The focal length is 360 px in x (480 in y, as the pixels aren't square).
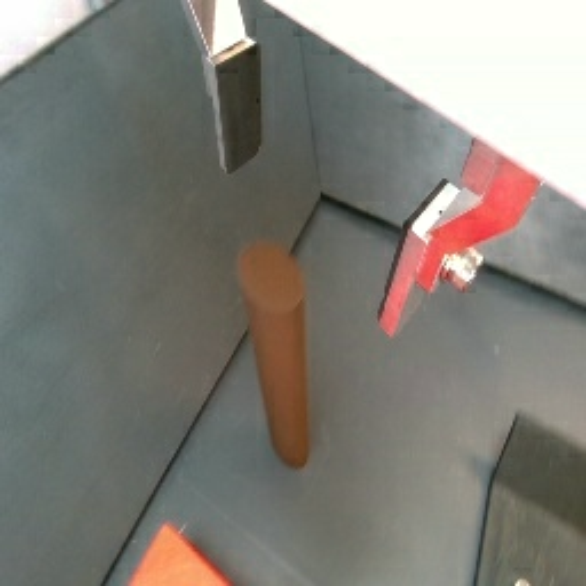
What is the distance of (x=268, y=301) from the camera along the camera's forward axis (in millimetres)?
148

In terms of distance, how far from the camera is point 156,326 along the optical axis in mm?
265

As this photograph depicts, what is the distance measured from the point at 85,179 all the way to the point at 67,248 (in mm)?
38

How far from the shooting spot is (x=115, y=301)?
0.819ft

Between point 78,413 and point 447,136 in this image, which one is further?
point 447,136

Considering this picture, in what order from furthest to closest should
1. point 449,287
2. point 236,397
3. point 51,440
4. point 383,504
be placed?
point 449,287
point 236,397
point 383,504
point 51,440

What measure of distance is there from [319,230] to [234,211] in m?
0.099

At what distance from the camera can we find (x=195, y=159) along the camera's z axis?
0.296m

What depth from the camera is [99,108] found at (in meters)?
0.254

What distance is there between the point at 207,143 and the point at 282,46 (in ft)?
0.426

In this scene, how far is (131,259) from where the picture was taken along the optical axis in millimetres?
259

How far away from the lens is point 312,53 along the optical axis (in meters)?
0.379

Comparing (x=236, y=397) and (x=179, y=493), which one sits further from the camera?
(x=236, y=397)

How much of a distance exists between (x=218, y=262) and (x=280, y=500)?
148mm

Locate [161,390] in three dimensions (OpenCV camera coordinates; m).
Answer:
(-0.092, 0.052, 0.264)

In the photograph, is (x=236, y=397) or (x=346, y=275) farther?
(x=346, y=275)

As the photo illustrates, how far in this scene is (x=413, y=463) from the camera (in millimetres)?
260

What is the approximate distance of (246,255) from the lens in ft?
0.528

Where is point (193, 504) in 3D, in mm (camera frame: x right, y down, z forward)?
(-67, 113, 256)

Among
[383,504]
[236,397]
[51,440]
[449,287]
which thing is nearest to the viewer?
[51,440]

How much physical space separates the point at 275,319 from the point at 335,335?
0.566 ft

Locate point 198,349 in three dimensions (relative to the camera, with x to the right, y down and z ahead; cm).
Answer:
(-7.0, 3.2, 28.4)

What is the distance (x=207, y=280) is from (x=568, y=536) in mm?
282
